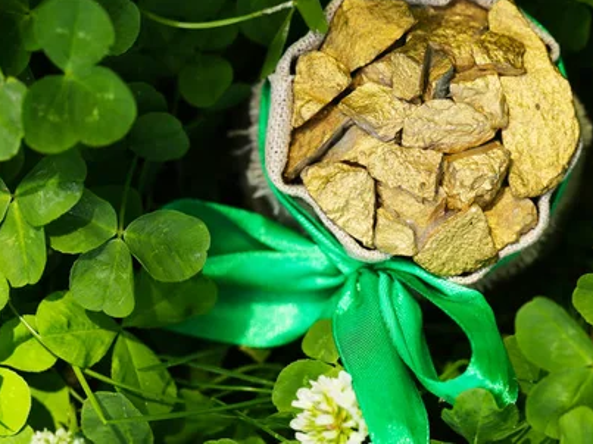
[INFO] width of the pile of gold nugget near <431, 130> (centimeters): 6.5
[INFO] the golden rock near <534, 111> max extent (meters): 0.044
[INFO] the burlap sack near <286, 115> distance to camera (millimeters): 376
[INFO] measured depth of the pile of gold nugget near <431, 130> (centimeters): 36.9
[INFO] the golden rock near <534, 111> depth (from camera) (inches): 14.8
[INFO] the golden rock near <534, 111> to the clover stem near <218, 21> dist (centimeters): 7.9
